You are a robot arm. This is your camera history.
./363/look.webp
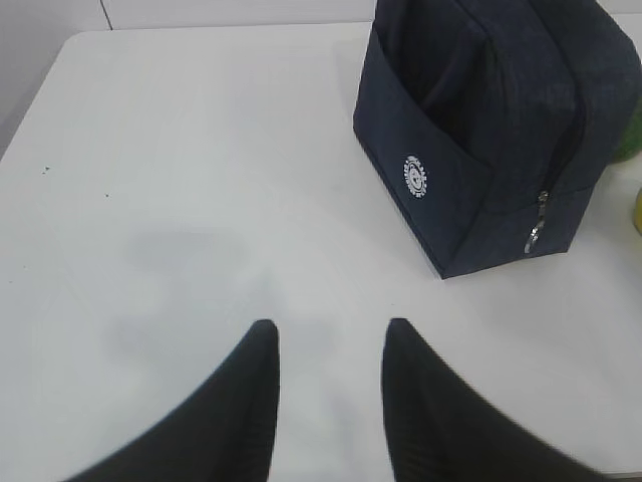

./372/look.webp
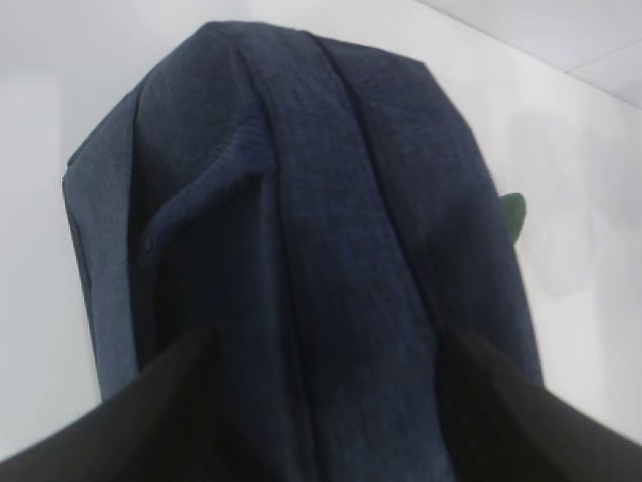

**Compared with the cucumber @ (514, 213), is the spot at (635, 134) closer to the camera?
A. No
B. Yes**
A.

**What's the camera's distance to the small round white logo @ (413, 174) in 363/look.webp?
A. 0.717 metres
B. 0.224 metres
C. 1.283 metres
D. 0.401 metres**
D.

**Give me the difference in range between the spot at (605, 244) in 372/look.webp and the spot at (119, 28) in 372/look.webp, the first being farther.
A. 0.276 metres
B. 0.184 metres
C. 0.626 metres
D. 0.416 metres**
A.

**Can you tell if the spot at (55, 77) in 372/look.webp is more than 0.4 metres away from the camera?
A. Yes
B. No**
B.

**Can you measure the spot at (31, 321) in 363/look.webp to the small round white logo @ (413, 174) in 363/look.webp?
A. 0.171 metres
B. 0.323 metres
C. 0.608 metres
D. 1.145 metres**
B.

